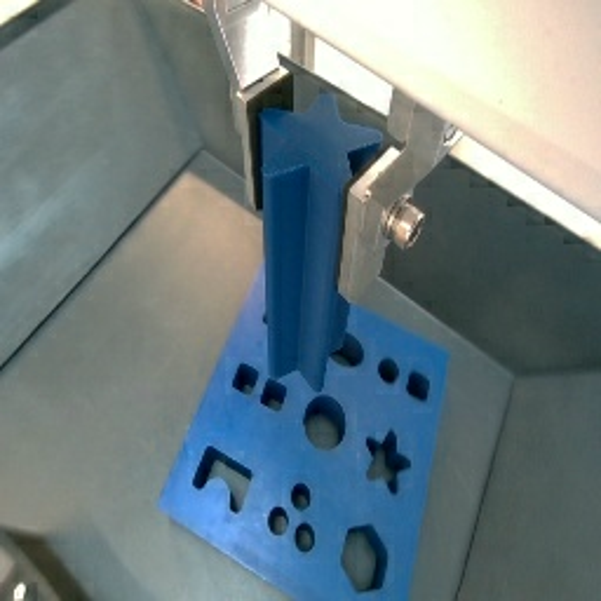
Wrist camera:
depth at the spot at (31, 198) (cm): 44.7
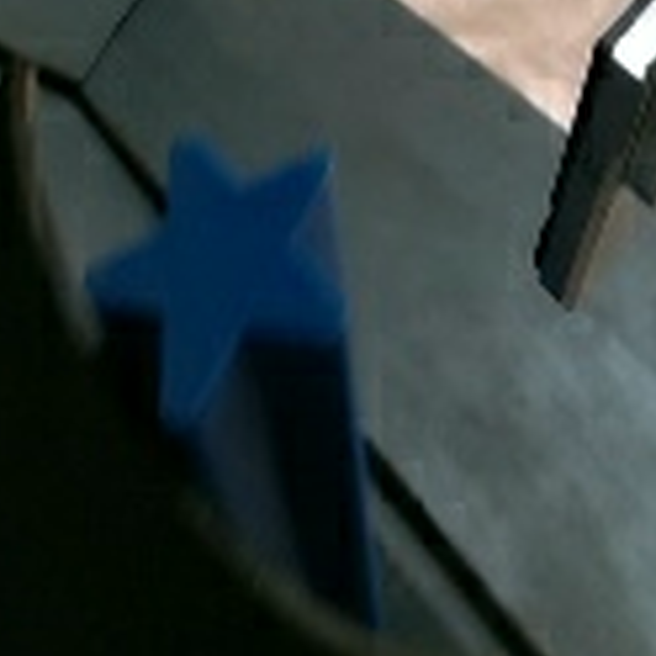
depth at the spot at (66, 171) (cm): 39.2
